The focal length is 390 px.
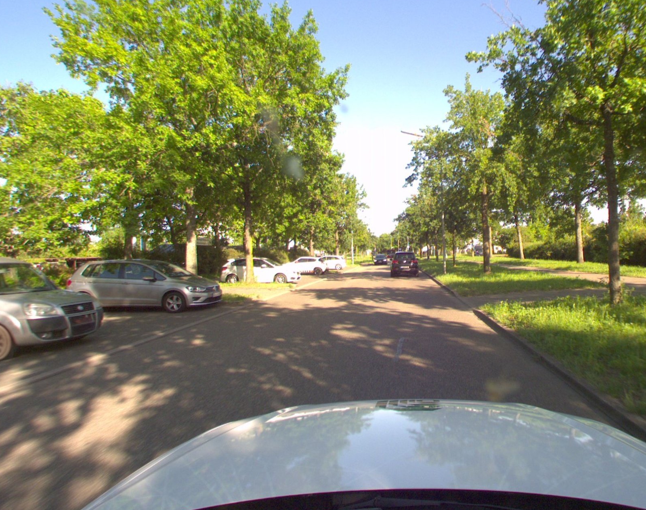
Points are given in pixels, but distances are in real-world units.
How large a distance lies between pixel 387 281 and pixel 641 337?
15317mm

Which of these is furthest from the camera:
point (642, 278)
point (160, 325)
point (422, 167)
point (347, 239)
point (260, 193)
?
point (347, 239)

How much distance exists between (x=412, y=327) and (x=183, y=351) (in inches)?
164

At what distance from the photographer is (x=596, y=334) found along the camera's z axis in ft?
16.4

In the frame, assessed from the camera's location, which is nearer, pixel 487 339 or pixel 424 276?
pixel 487 339

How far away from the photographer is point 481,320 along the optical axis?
8.13 metres

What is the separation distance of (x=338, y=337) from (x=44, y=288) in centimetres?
577

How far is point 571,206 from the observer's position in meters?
25.4

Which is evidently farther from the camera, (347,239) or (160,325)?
(347,239)

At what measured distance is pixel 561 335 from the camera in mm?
5073

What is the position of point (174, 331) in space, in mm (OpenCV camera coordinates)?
(-3194, 1682, 9686)

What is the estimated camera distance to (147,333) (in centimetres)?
953

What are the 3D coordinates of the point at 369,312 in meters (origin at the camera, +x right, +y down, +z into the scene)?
(1.24, 1.45, 9.98)

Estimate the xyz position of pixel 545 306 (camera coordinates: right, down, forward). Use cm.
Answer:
(476, 109, 762)

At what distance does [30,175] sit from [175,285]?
13.8 ft

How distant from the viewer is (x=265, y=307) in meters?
12.7

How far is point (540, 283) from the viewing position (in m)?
12.7

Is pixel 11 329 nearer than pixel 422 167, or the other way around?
pixel 11 329

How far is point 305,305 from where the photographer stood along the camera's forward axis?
482 inches

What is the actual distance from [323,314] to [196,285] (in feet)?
15.4

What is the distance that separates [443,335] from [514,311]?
1694mm

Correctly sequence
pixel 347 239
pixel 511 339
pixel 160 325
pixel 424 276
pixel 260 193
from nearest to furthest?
pixel 511 339, pixel 160 325, pixel 260 193, pixel 424 276, pixel 347 239

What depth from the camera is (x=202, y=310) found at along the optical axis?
12.7m
